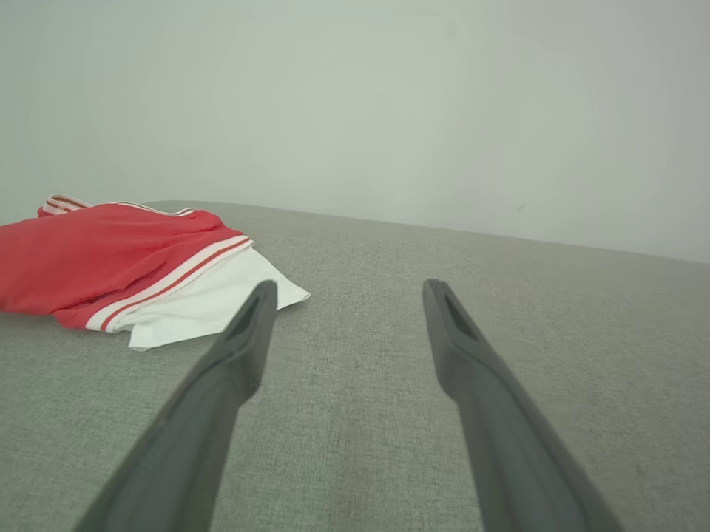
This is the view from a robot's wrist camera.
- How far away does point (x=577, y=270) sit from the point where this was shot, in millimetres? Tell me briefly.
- The distance between the lens and point (x=577, y=270) is 405 mm.
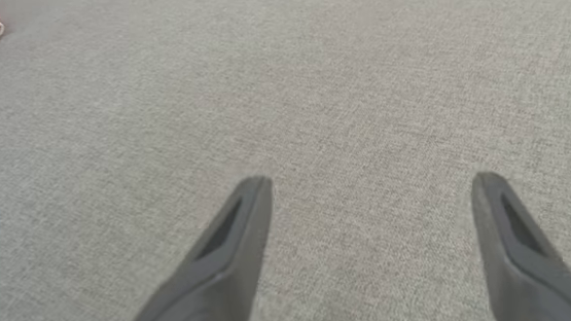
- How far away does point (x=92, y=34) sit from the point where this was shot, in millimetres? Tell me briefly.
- The distance between the lens and point (x=92, y=34) is 368 mm.
